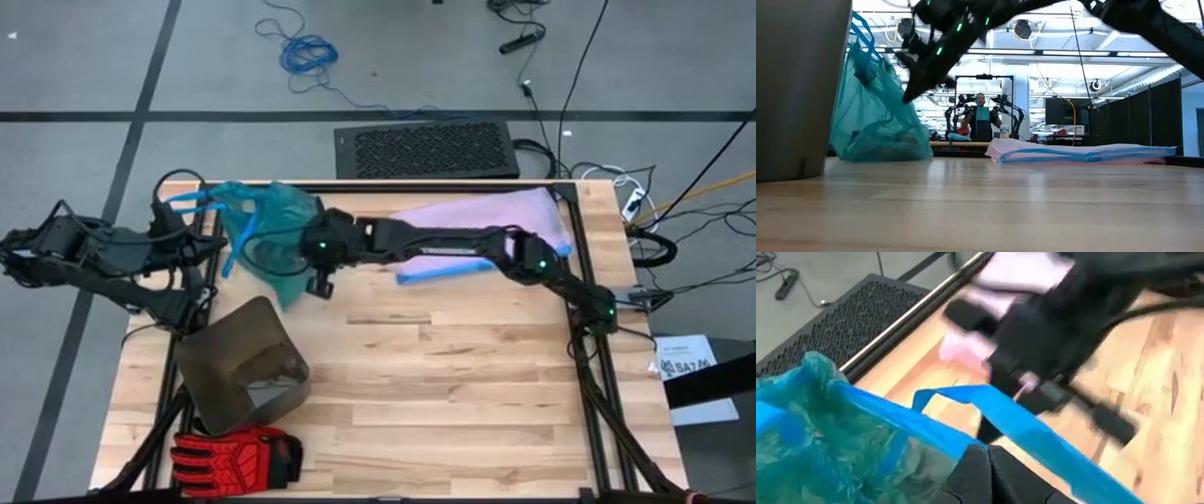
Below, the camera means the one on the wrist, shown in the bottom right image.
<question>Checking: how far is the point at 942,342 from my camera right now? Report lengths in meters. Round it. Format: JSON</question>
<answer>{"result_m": 0.61}</answer>
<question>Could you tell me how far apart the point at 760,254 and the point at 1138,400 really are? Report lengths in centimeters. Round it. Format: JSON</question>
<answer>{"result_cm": 253}</answer>
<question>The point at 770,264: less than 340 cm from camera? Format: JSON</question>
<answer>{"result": true}</answer>
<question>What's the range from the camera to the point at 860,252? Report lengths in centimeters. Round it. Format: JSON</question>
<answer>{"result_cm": 238}</answer>
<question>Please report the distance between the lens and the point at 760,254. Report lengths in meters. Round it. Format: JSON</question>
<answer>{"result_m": 2.25}</answer>
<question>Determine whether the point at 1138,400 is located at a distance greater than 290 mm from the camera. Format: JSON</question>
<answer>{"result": true}</answer>
